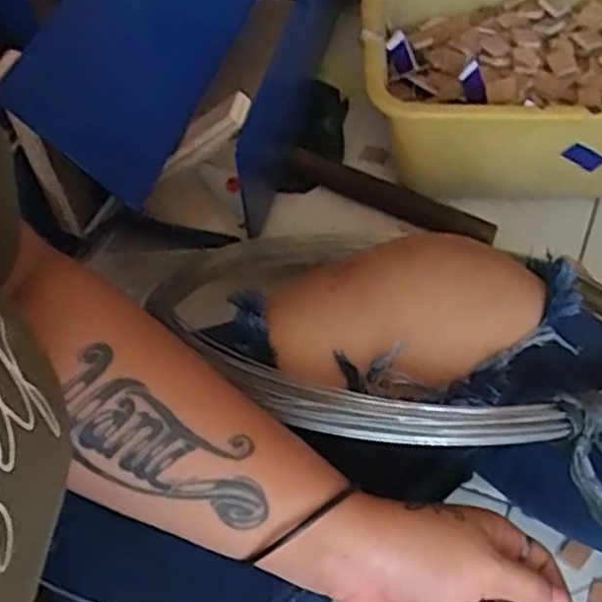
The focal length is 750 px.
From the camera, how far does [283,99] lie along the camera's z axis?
2.328 ft

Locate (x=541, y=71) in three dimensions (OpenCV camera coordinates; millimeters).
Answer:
(211, -197, 665)

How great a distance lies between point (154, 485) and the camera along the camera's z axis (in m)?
0.320

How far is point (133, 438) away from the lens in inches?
12.58

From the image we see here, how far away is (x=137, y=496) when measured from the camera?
0.326 m

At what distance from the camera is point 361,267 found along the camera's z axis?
0.430m

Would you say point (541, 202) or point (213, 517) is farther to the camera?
point (541, 202)

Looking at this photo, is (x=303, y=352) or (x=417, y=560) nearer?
(x=417, y=560)

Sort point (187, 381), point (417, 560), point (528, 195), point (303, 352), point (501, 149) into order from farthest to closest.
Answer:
point (528, 195) > point (501, 149) > point (303, 352) > point (187, 381) > point (417, 560)

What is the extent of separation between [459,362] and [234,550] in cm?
16.1

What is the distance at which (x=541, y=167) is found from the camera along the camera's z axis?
0.634 metres

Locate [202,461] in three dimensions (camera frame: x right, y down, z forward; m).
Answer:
(-0.042, 0.070, 0.319)

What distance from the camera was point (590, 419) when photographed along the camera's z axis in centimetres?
35.1

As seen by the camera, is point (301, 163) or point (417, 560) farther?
point (301, 163)

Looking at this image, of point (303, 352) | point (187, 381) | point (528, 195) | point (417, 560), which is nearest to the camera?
point (417, 560)

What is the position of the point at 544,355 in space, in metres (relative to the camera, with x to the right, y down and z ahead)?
(0.138, 0.031, 0.412)

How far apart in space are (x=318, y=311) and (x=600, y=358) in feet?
0.539

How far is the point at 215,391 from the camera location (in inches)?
13.44

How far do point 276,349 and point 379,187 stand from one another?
0.325m

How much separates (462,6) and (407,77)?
0.347 ft

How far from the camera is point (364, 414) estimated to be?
348mm

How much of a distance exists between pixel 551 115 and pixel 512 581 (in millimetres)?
379

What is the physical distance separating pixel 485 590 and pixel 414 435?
7.7cm
